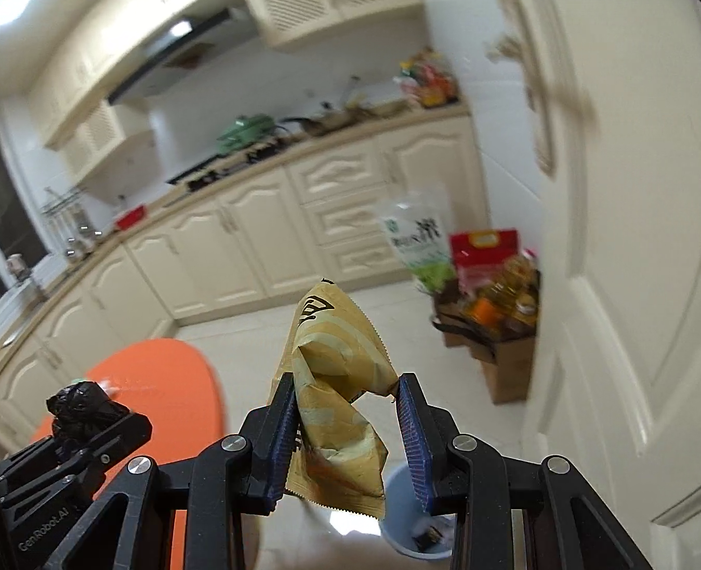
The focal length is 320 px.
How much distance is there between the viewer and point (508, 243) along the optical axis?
1.021 metres

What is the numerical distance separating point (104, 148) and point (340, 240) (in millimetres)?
1821

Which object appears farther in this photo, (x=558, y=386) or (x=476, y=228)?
(x=476, y=228)

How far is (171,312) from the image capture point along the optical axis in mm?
2021

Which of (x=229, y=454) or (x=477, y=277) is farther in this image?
(x=477, y=277)

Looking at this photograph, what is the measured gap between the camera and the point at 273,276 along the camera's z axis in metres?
1.745

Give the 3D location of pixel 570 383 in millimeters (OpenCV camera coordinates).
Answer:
(341, 145, 393)

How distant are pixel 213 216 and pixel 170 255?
1.489 ft

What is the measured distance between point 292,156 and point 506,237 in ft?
3.150

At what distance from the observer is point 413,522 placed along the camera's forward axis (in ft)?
2.241

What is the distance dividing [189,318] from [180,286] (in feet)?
0.898

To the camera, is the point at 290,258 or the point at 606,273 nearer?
the point at 606,273

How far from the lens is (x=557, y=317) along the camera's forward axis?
439 mm

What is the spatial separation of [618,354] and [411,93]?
1342 mm

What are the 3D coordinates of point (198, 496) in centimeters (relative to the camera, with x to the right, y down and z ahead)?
(-3.4, 4.7, 5.4)

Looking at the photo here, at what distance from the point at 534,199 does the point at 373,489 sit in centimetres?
88.5

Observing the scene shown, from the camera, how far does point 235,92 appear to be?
167.1 centimetres

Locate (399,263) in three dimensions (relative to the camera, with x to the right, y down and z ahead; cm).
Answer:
(24.8, -10.7, 160.6)

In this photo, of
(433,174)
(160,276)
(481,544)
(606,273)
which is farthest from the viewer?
(160,276)

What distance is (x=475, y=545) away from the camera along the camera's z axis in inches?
1.72

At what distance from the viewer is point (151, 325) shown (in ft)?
6.085

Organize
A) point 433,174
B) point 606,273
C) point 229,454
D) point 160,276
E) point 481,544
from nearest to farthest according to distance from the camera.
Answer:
point 481,544
point 229,454
point 606,273
point 433,174
point 160,276

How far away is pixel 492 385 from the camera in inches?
36.42
